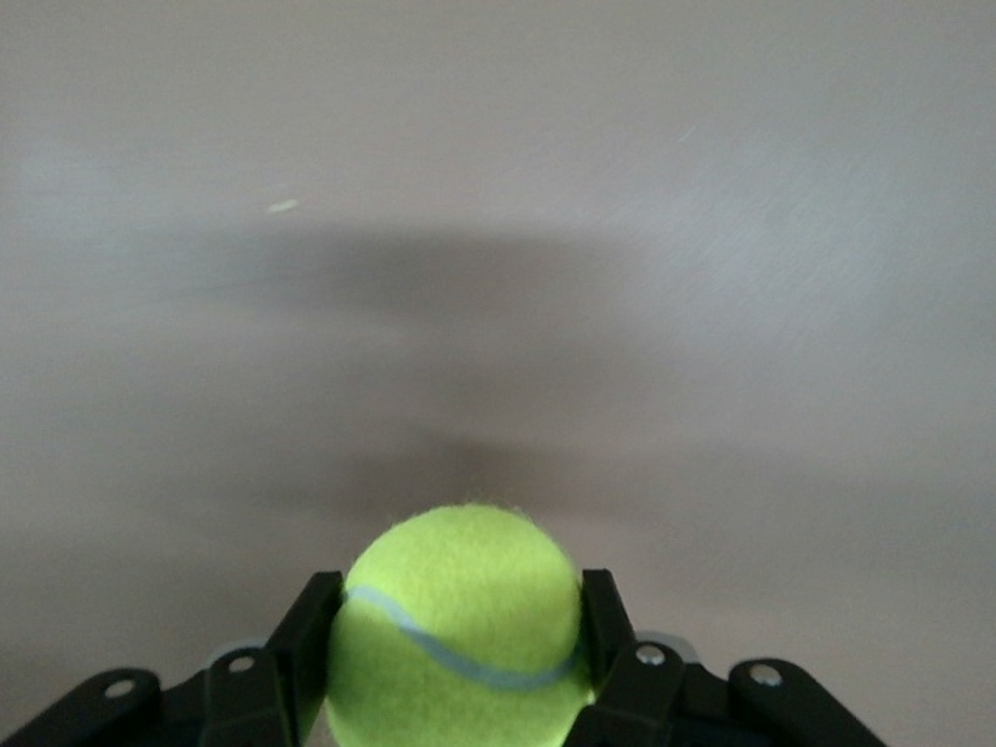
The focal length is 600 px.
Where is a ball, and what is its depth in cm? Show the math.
Pixel: (459, 623)
Endpoints: (332, 625), (581, 625)
Apparent size = 581 − 332 = 249 px
Physical size ≈ 5.6 cm
Distance = focal length × physical size ÷ apparent size = 600 × 5.6 ÷ 249 = 13.5 cm
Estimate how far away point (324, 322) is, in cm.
26.4
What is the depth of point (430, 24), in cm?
23.6
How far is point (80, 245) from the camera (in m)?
0.27
